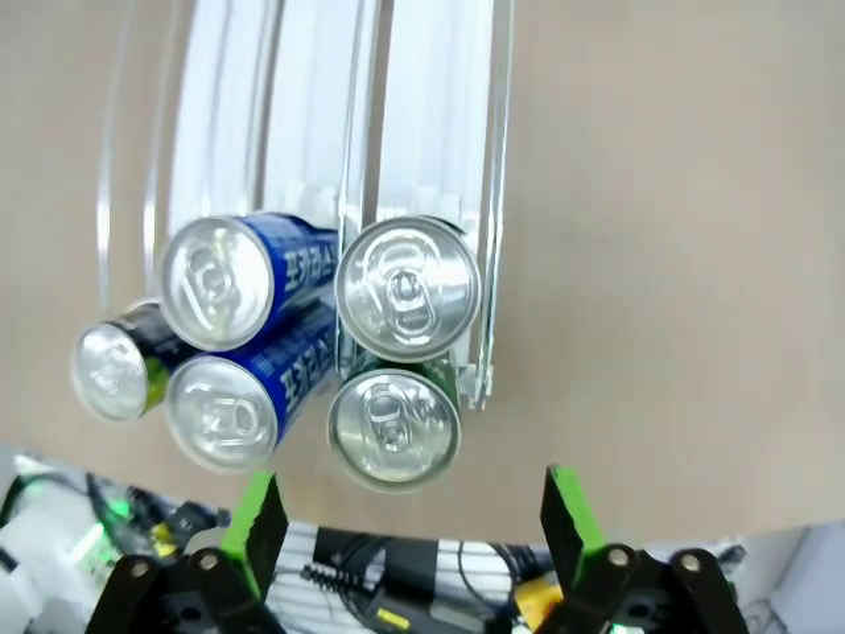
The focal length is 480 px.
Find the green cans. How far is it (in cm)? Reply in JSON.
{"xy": [394, 428], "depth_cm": 17.6}
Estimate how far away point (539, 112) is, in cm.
28.1
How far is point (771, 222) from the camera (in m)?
0.28
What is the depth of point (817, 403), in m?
0.31
